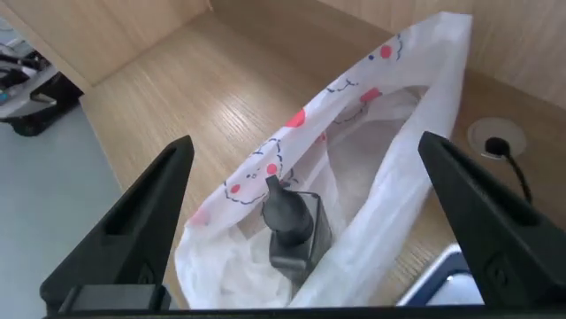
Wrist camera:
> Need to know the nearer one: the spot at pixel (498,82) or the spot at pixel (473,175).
the spot at pixel (473,175)
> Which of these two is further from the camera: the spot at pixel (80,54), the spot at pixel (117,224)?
the spot at pixel (80,54)
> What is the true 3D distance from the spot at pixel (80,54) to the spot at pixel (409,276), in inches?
26.0 inches
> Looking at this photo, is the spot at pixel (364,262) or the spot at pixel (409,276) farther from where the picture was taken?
the spot at pixel (409,276)
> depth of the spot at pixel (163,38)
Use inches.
24.0 inches
